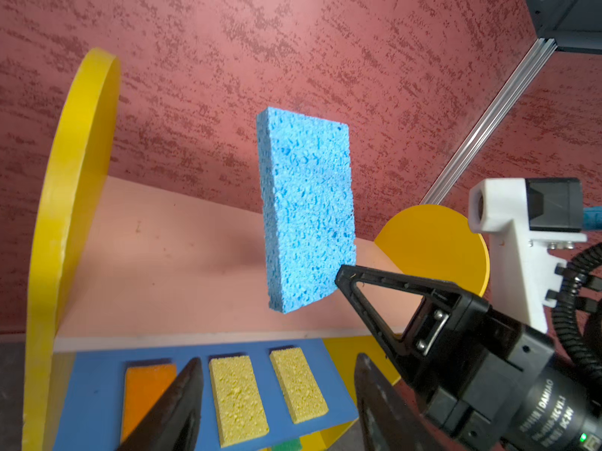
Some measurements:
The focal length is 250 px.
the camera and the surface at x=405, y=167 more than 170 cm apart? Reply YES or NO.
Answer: NO
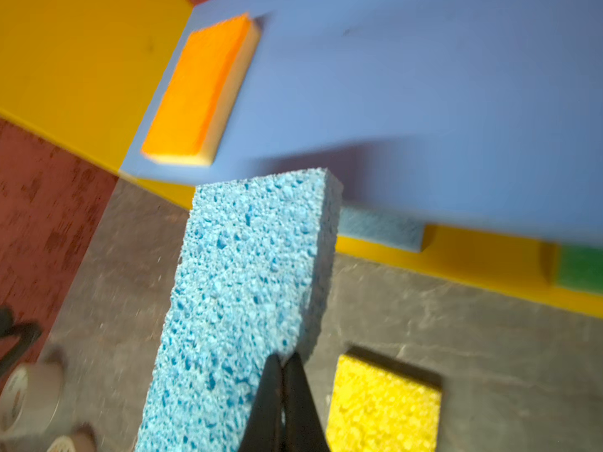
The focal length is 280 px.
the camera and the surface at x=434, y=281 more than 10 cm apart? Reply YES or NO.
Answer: YES
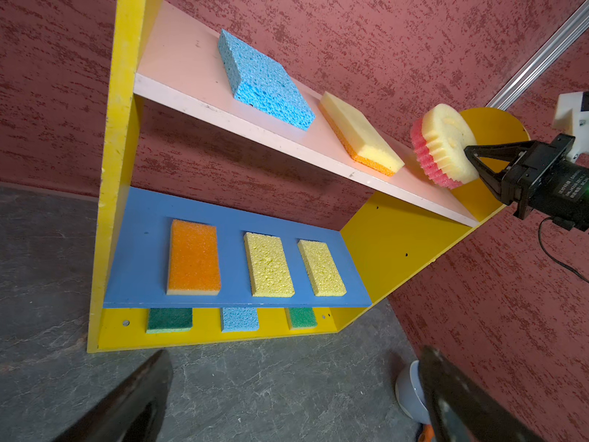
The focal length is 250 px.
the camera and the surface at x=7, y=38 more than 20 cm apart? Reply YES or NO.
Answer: YES
